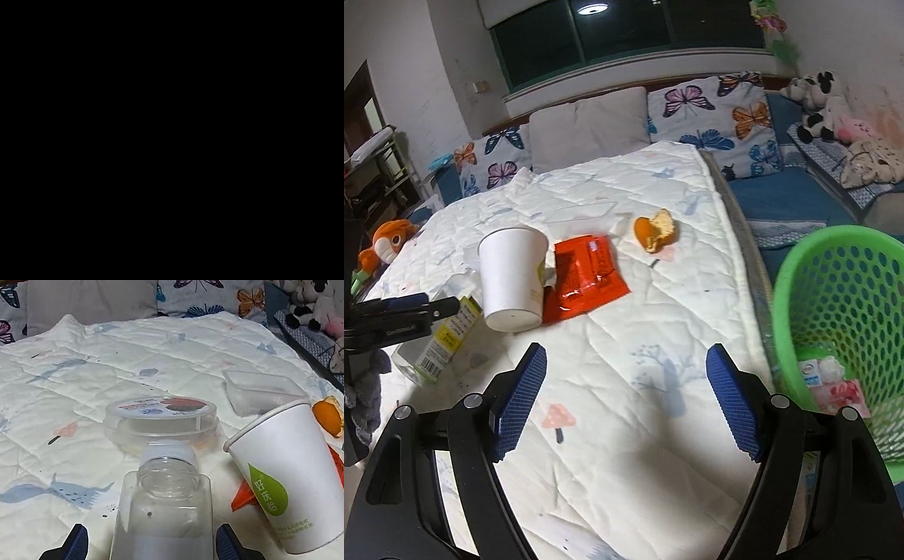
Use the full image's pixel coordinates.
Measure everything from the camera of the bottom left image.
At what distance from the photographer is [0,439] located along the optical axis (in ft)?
0.67

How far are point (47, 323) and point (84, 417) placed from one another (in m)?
0.90

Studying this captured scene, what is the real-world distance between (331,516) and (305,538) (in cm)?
2.1

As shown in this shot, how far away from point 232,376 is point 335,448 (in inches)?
6.09

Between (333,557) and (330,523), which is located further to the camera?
(333,557)

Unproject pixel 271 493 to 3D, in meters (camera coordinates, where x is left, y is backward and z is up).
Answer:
(-0.058, -0.124, -0.039)

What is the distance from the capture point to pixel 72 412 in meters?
0.23

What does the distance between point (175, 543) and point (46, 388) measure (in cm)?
24.6

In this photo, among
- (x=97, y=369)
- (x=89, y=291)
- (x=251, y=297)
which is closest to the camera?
(x=97, y=369)

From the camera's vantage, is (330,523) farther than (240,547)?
Yes

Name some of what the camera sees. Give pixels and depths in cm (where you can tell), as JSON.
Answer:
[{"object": "bed", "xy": [2, 475], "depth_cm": 17.3}, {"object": "white paper cup", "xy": [291, 475], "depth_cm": 12.0}, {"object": "clear lidded tub", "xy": [160, 420]}, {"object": "red wrapper", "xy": [244, 496], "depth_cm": 16.8}]

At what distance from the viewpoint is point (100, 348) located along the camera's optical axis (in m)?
0.35

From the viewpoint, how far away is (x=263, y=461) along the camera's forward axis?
0.418 ft

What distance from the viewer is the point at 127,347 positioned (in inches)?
13.92

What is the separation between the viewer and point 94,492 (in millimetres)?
166

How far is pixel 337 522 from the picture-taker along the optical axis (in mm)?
107

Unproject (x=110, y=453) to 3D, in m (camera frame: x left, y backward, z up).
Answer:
(0.051, -0.195, -0.028)

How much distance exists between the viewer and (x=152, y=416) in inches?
6.92
